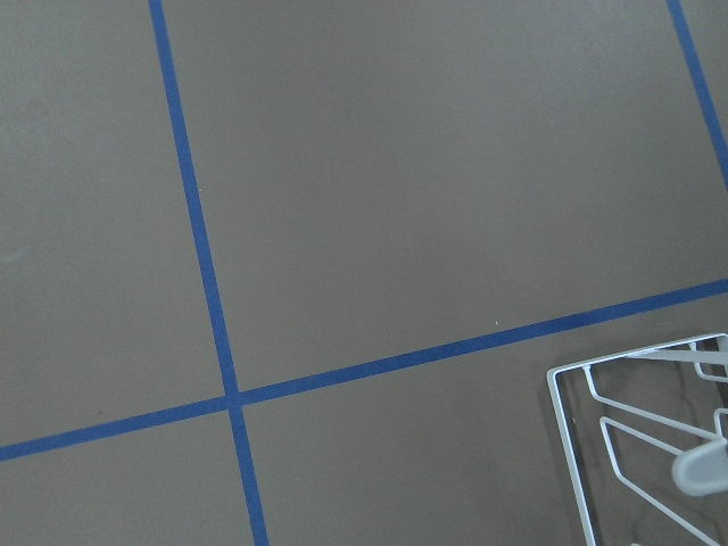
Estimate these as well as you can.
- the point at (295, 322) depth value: 40.0 cm.
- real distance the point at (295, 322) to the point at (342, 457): 10.6 cm.
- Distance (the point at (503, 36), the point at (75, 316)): 40.0 cm.
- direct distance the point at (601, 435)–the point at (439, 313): 14.6 cm.
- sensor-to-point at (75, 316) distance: 40.6 cm.
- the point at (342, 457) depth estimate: 38.9 cm.
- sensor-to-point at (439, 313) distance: 39.8 cm.
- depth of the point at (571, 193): 40.5 cm.
